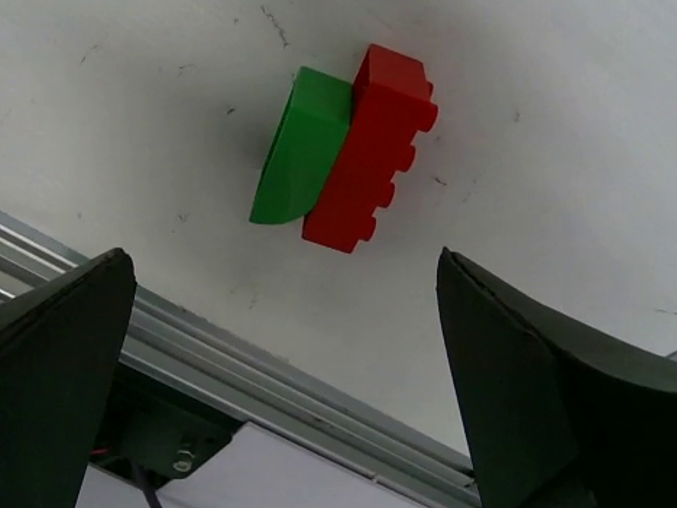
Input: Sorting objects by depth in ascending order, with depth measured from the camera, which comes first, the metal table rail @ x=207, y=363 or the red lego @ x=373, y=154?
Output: the red lego
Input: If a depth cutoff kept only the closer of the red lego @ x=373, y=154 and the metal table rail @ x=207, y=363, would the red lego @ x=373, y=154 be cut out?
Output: no
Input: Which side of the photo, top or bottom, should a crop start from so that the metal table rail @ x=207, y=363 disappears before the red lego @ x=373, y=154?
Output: bottom
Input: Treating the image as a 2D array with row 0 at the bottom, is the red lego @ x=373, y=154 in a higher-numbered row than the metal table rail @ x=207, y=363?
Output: yes
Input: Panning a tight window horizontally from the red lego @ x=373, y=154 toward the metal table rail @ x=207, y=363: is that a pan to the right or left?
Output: left
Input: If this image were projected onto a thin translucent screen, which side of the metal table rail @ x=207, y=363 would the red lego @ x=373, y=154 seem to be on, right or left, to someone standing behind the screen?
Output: left
